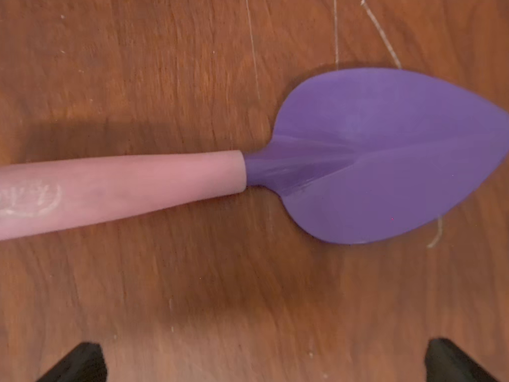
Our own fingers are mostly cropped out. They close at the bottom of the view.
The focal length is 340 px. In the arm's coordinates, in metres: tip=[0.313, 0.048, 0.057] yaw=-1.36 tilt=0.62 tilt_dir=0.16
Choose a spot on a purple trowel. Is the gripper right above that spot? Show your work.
Purple trowel: at (386, 142)
Going straight down, the gripper lands at: (264, 317)
Offset right in the picture ≈ 0.054 m
Offset up in the picture ≈ 0.070 m
Picture right, in the arm's axes = (cos(yaw), sin(yaw)) = (cos(-1.36), sin(-1.36)) = (0.209, -0.978)
Picture up, in the arm's axes = (-sin(yaw), cos(yaw)) = (0.978, 0.209)
Move = offset right · picture right + offset up · picture up = 0.054 · (0.209, -0.978) + 0.070 · (0.978, 0.209) = (0.080, -0.038) m
Target = tip + move = (0.313, 0.048) + (0.080, -0.038) = (0.393, 0.010) m
Length of the move = √(0.080² + (-0.038)²) = 0.089 m
Lined up (within 0.02 m)? 0.089 ≥ 0.02, so no
